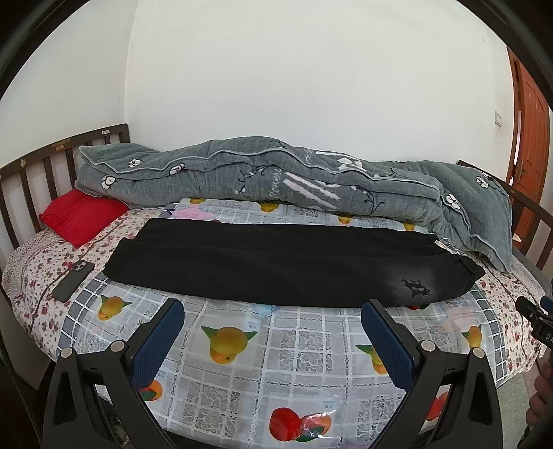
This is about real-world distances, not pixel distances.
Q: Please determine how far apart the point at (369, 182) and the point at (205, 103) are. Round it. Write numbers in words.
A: seventy-nine centimetres
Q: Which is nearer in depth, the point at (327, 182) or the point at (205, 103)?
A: the point at (327, 182)
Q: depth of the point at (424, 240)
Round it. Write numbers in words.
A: fifty-five centimetres
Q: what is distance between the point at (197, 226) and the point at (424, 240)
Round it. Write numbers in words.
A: sixty-nine centimetres
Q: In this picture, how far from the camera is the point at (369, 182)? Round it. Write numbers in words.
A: sixty centimetres
